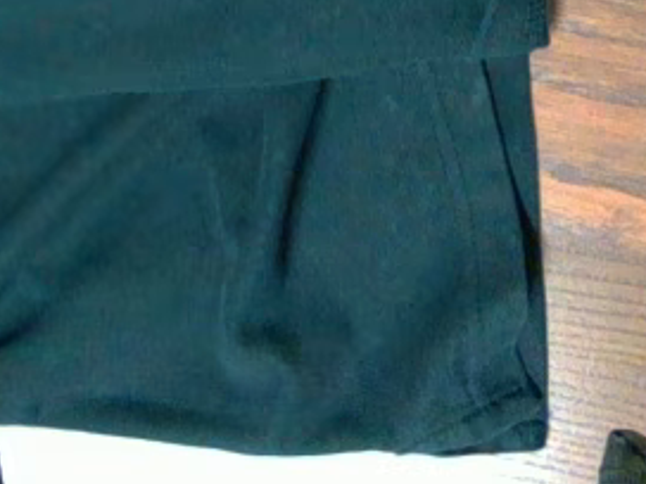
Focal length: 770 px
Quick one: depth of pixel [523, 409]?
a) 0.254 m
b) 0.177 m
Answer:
a
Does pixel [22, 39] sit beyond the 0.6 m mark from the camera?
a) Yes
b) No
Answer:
b
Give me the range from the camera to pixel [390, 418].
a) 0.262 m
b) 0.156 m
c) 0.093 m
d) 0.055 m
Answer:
a
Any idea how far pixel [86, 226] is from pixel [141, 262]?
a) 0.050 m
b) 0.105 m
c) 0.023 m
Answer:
c
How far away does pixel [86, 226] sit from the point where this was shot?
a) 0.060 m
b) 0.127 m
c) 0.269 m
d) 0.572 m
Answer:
c
